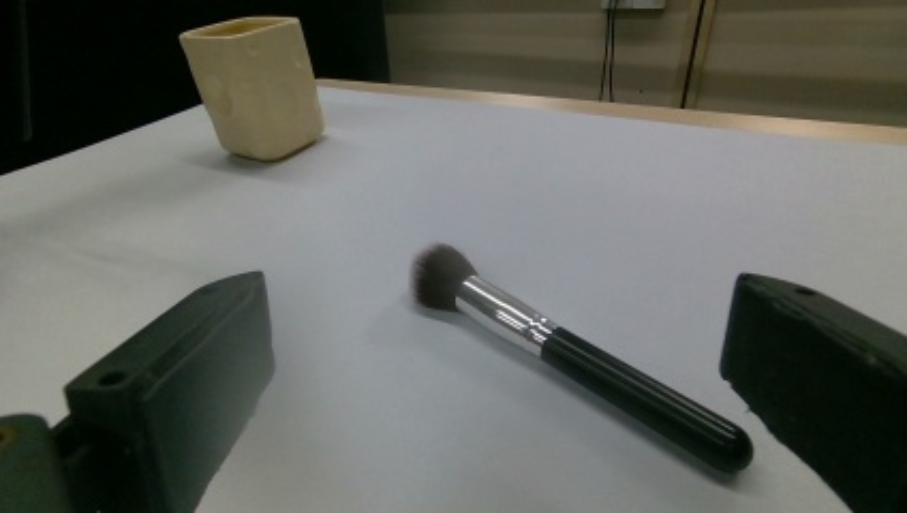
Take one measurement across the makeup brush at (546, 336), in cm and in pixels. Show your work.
Physical size: about 15.9 cm
Edge pixels: (413, 262), (751, 451)
Apparent size = sqrt((751 - 413)^2 + (451 - 262)^2) = 387 px
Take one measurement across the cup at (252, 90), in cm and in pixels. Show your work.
Physical size: about 9.8 cm
Edge pixels: (204, 102), (314, 75)
Apparent size = sqrt((314 - 204)^2 + (102 - 75)^2) = 113 px
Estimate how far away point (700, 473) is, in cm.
16.0
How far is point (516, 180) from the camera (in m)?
0.35
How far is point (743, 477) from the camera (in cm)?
15.8
